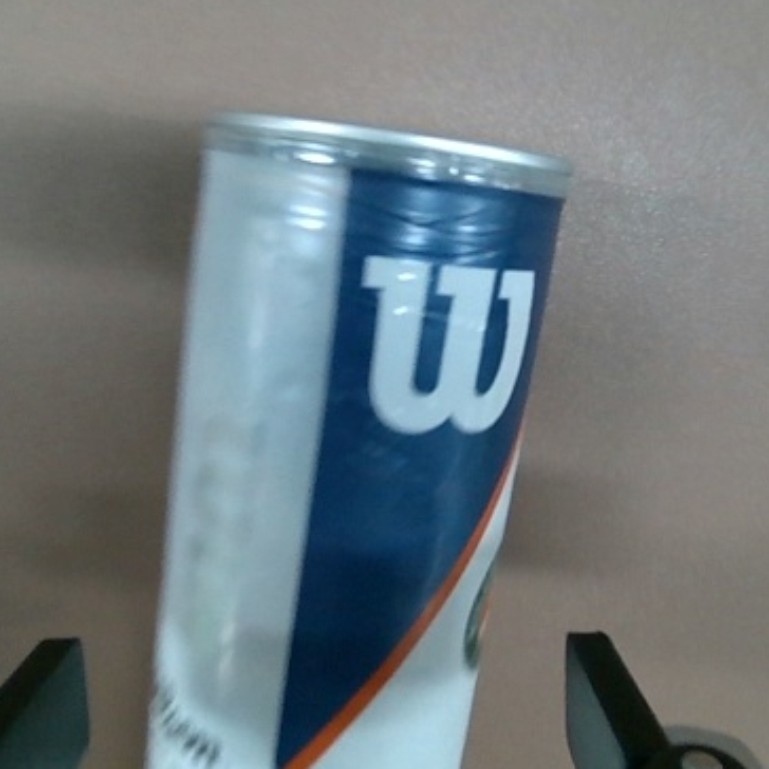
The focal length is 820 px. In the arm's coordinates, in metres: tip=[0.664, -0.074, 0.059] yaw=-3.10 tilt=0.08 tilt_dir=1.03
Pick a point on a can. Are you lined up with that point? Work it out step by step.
Can: at (377, 476)
Going straight down, the gripper lands at: (327, 649)
Offset right in the image ≈ 0.011 m
Offset up in the image ≈ 0.043 m
Image right, in the arm's axes = (cos(yaw), sin(yaw)) = (cos(-3.10), sin(-3.10)) = (-0.999, -0.042)
Image up, in the arm's axes = (-sin(yaw), cos(yaw)) = (0.042, -0.999)
Move = offset right · image right + offset up · image up = 0.011 · (-0.999, -0.042) + 0.043 · (0.042, -0.999) = (-0.009, -0.043) m
New position = tip + move = (0.664, -0.074) + (-0.009, -0.043) = (0.655, -0.117) m
Distance to move = √((-0.009)² + (-0.043)²) = 0.044 m
Lined up (within 0.02 m)? 0.044 ≥ 0.02, so no
